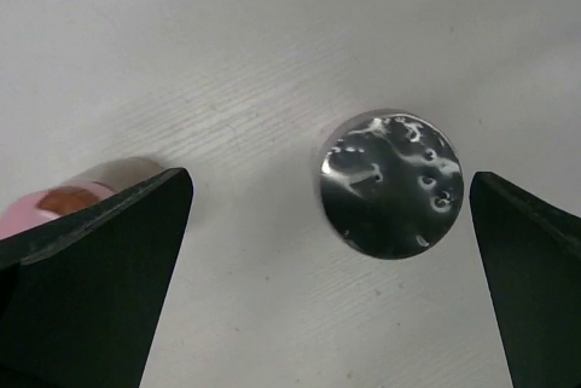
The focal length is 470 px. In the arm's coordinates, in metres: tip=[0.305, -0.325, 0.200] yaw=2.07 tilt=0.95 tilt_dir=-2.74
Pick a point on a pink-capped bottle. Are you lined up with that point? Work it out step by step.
Pink-capped bottle: pixel (39, 209)
Spot straight below the gripper: (322, 176)
Error right in the image ~ -0.122 m
Error up in the image ~ -0.017 m
Image right, in the arm's axes = (cos(yaw), sin(yaw)) = (cos(2.07), sin(2.07)) = (-0.479, 0.878)
Image up, in the arm's axes = (-sin(yaw), cos(yaw)) = (-0.878, -0.479)
Move = error right * image right + error up * image up = -0.122 * (-0.479, 0.878) + (-0.017) * (-0.878, -0.479) = (0.073, -0.099) m
Goal = tip + move = (0.305, -0.325) + (0.073, -0.099) = (0.378, -0.424) m
Length of the move = sqrt(0.073**2 + (-0.099)**2) = 0.123 m
Lined up (within 0.02 m)? 0.123 >= 0.02, so no
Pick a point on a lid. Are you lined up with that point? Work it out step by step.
Lid: pixel (391, 184)
Spot straight below the gripper: (322, 176)
Error right in the image ~ 0.027 m
Error up in the image ~ -0.003 m
Image right, in the arm's axes = (cos(yaw), sin(yaw)) = (cos(2.07), sin(2.07)) = (-0.479, 0.878)
Image up, in the arm's axes = (-sin(yaw), cos(yaw)) = (-0.878, -0.479)
Move = error right * image right + error up * image up = 0.027 * (-0.479, 0.878) + (-0.003) * (-0.878, -0.479) = (-0.010, 0.025) m
Goal = tip + move = (0.305, -0.325) + (-0.010, 0.025) = (0.295, -0.300) m
Length of the move = sqrt((-0.010)**2 + 0.025**2) = 0.027 m
Lined up (within 0.02 m)? 0.027 >= 0.02, so no
